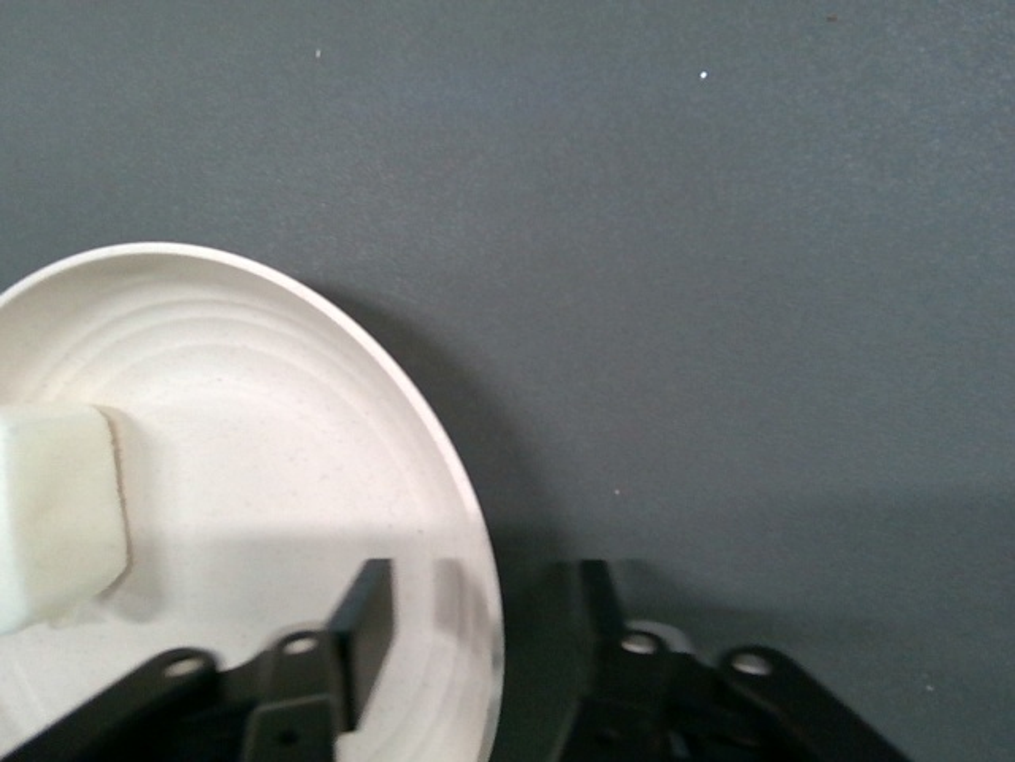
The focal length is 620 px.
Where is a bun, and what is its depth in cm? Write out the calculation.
Position in the image: (56, 508)
Endpoints: (65, 405), (65, 615)
Apparent span = 615 - 405 = 210 px
True span ≈ 6.0 cm
Depth = focal length × true span / apparent span = 620 × 6.0 / 210 = 17.7 cm
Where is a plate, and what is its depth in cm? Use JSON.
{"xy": [270, 413], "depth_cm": 18.2}
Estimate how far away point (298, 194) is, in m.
0.181
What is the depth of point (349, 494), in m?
0.176
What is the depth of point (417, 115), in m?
0.172
